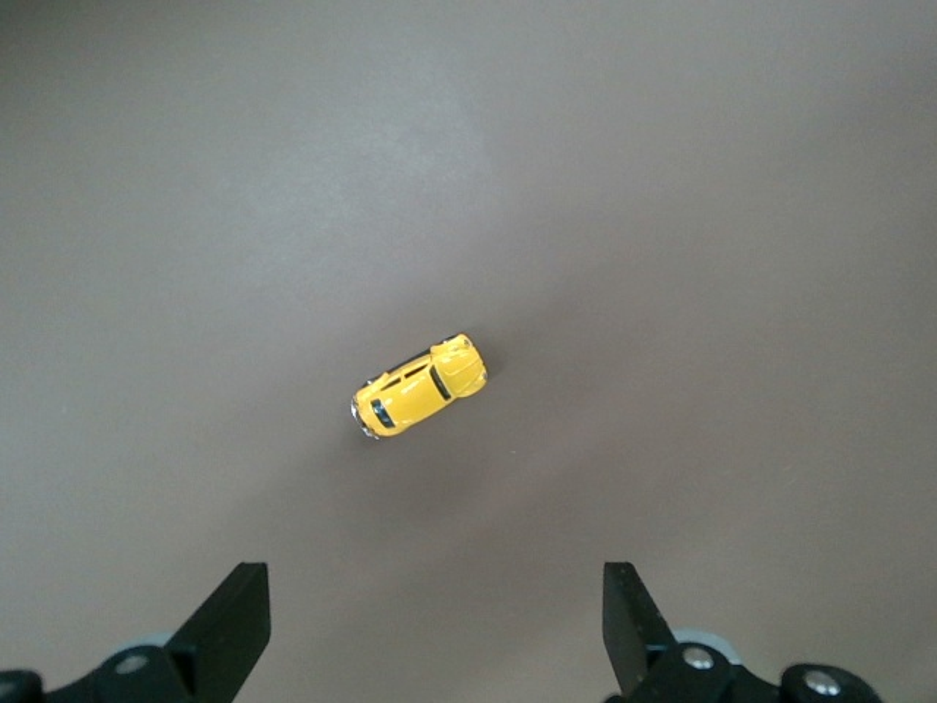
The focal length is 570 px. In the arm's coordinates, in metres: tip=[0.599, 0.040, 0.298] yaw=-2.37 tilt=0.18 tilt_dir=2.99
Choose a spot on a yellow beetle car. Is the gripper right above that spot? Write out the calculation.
Yellow beetle car: pixel (447, 372)
Where the gripper would land: (418, 349)
Error right in the picture ≈ 0.021 m
Error up in the picture ≈ -0.014 m
Picture right, in the arm's axes = (cos(yaw), sin(yaw)) = (cos(-2.37), sin(-2.37)) = (-0.717, -0.697)
Picture up, in the arm's axes = (-sin(yaw), cos(yaw)) = (0.697, -0.717)
Move = error right × picture right + error up × picture up = 0.021 × (-0.717, -0.697) + (-0.014) × (0.697, -0.717) = (-0.025, -0.005) m
New position = tip + move = (0.599, 0.040) + (-0.025, -0.005) = (0.574, 0.035) m
Length of the move = √((-0.025)² + (-0.005)²) = 0.025 m
Lined up (within 0.02 m)? 0.025 ≥ 0.02, so no
